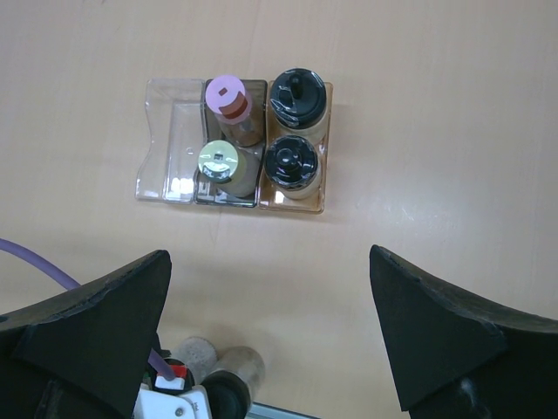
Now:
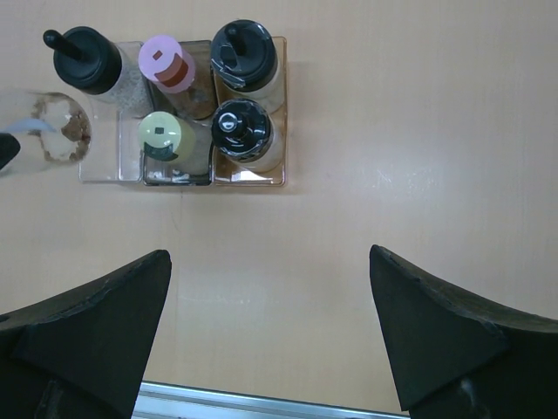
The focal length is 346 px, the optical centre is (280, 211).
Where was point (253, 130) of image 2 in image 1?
[302, 164]
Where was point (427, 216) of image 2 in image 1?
[445, 254]
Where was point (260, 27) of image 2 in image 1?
[315, 76]
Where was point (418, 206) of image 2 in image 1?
[437, 244]
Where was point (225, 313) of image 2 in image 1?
[250, 326]
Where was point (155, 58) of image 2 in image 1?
[220, 94]
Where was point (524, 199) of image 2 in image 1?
[535, 247]
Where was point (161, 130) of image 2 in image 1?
[220, 156]
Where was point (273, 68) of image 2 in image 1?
[323, 111]
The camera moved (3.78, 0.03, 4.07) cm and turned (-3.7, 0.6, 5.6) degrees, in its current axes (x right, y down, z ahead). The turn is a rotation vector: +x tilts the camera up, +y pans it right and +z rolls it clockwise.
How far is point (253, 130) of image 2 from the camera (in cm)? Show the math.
Same point in image 1: (302, 164)
Lens distortion: small
Without the rotation = (302, 164) rotated by (3.7, -0.6, -5.6) degrees = (293, 139)
Parallax in x = 293 - 253 = 40 px
Pixels from centre = 293 - 280 = 13 px
Depth = (focal length * move right - pixels from centre * move ahead) / parallax = (346 * 3.78 - 13 * 4.07) / 40 = (1307.88 - 52.91) / 40 = 1254.97 / 40 = 31.4 cm
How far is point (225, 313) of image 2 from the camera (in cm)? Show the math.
Same point in image 1: (250, 326)
Lens distortion: small
Without the rotation = (250, 326) rotated by (3.7, -0.6, -5.6) degrees = (257, 304)
Parallax in x = 257 - 225 = 32 px
Pixels from centre = 257 - 280 = -23 px
Depth = (focal length * move right - pixels from centre * move ahead) / parallax = (346 * 3.78 - (-23) * 4.07) / 32 = (1307.88 - (-93.61)) / 32 = 1401.49 / 32 = 43.8 cm
